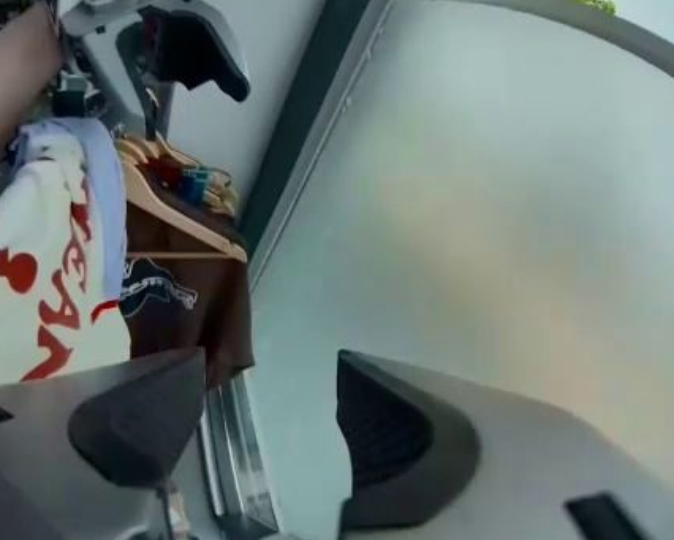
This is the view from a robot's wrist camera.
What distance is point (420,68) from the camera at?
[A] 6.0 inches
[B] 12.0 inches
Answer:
B
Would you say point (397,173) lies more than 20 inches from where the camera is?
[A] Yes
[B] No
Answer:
B
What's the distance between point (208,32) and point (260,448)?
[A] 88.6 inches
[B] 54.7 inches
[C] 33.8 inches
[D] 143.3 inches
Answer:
C
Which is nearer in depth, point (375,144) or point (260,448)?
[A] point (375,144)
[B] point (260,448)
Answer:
A
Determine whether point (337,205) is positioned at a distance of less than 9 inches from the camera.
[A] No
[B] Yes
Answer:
A
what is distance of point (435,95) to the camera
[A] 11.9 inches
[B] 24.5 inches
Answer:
A
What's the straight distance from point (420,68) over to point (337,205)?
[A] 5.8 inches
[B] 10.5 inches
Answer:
B
